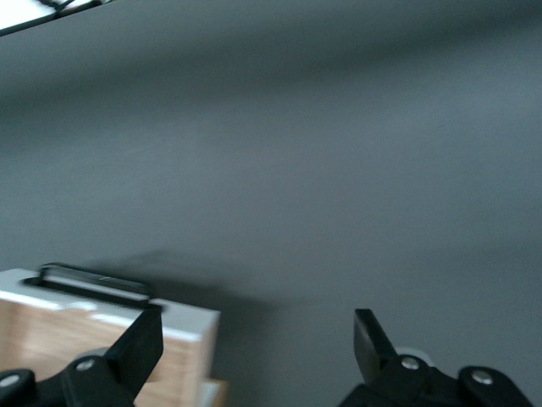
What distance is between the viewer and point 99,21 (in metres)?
0.529

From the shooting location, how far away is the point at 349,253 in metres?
0.537

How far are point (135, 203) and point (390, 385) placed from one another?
1.789 feet

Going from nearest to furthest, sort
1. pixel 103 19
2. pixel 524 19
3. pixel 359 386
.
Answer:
pixel 359 386
pixel 524 19
pixel 103 19

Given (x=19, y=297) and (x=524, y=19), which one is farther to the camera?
(x=524, y=19)

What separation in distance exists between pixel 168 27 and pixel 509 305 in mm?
705

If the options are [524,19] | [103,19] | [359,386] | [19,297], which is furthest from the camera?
[103,19]

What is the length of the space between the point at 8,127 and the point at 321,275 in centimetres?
60.0

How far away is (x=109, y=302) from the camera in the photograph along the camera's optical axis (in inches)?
17.01

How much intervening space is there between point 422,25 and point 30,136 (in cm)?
66.8

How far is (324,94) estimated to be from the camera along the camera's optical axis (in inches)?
20.01

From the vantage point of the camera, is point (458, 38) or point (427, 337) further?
point (427, 337)

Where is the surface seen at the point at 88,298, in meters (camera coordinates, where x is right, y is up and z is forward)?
(-0.245, -0.125, 0.431)

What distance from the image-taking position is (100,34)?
532 mm

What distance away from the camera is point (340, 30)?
0.494m

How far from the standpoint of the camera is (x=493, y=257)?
1.687ft

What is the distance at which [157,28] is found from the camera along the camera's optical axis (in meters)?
0.521

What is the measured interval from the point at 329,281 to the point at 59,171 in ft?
1.654

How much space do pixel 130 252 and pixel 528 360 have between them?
690mm

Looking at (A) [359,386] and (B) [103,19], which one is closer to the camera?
(A) [359,386]

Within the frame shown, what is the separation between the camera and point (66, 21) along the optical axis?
1.756 ft

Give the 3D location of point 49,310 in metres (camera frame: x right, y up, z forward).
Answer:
(-0.330, -0.156, 0.478)

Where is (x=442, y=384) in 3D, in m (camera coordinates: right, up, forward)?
(0.053, -0.056, 0.101)
